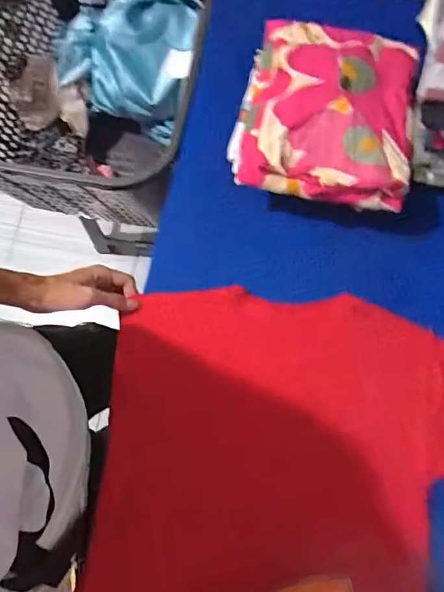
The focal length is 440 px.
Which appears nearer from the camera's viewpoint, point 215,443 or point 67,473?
point 67,473

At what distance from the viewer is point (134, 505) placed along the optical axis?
25.14 inches

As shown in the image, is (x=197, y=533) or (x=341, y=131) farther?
(x=197, y=533)

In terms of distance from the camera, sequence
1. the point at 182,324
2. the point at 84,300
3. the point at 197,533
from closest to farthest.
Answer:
the point at 84,300 → the point at 182,324 → the point at 197,533

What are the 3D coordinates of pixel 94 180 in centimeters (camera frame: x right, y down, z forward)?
(-16.9, -15.4, 59.0)

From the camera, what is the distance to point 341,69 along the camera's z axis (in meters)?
0.544

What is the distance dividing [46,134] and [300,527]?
849 millimetres

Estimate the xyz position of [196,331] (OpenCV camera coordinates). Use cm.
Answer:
(-3.3, 4.6, 57.4)

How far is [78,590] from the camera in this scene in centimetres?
57.8

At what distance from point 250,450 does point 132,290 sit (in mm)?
312

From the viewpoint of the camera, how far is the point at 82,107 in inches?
35.59

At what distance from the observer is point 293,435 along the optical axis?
2.276 feet

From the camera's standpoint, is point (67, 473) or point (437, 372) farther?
point (437, 372)

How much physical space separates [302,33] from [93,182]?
329mm

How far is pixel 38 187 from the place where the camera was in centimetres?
71.7

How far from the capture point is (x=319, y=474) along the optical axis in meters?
0.673

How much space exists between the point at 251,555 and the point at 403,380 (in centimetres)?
32.3

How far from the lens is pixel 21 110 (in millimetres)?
867

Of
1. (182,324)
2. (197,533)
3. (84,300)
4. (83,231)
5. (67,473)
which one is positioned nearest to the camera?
(67,473)

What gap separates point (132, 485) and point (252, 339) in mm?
286

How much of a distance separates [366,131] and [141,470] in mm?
553

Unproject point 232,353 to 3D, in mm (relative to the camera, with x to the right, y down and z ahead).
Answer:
(13, 76, 585)

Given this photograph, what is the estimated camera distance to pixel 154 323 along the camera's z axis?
1.846ft
